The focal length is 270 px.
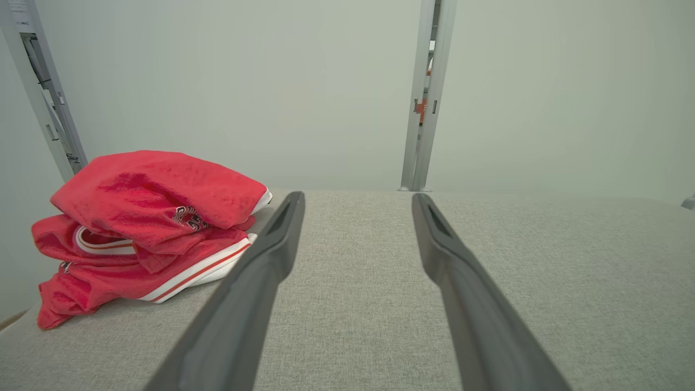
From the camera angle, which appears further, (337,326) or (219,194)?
(219,194)

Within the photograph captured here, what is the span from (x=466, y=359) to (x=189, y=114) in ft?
2.731

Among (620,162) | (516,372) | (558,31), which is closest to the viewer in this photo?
(516,372)

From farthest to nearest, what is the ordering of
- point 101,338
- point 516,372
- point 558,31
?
point 558,31
point 101,338
point 516,372

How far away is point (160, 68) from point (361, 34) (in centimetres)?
51.8

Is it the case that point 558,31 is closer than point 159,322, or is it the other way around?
point 159,322

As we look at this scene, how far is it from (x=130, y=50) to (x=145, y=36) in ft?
0.191

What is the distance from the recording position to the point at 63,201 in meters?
0.223

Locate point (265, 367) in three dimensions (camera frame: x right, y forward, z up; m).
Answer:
(-0.064, 0.206, -0.144)

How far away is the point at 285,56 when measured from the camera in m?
0.655

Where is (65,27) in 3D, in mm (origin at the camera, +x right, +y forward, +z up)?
(-710, 616, 404)

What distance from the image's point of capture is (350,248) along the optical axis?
331 mm

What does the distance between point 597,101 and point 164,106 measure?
1.179 meters

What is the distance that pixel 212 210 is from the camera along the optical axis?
273 mm

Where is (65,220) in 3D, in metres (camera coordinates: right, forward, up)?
(-0.272, 0.242, -0.033)

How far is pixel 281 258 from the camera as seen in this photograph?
8.2 centimetres

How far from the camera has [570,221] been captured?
0.407m

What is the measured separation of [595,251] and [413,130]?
48.8 cm

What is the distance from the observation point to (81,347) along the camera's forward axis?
0.707 ft

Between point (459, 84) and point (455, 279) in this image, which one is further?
point (459, 84)

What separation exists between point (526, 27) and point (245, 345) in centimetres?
84.4

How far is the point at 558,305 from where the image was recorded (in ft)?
0.846

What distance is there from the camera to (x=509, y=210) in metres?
0.434
